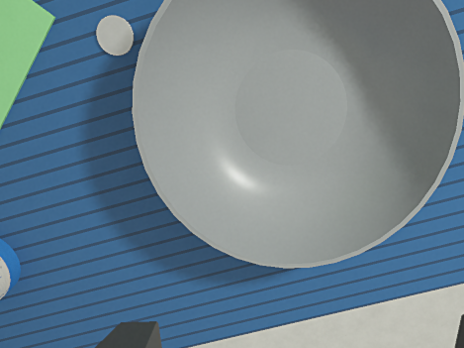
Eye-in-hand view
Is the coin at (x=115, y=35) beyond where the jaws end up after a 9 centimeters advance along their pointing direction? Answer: yes
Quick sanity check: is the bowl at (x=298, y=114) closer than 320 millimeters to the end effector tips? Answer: yes
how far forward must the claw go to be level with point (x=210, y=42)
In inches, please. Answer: 8.0
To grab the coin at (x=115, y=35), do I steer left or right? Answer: left
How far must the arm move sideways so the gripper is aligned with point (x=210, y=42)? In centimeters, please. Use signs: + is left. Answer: +3.5
